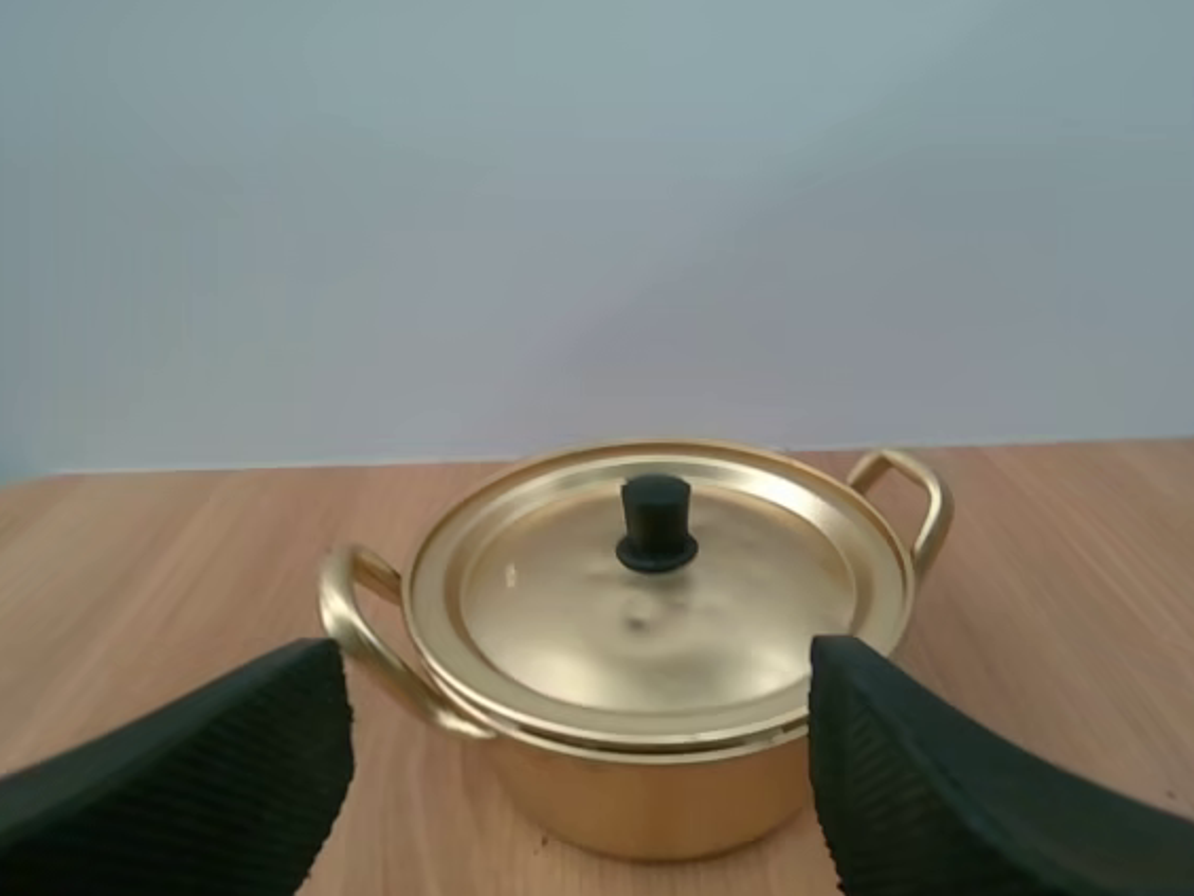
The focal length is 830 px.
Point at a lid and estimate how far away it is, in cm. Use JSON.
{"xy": [629, 596], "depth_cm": 25.9}
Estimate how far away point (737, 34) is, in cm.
40.0
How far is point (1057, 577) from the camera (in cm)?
39.3
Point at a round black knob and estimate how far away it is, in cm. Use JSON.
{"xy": [657, 543], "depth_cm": 26.9}
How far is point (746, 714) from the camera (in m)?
0.220
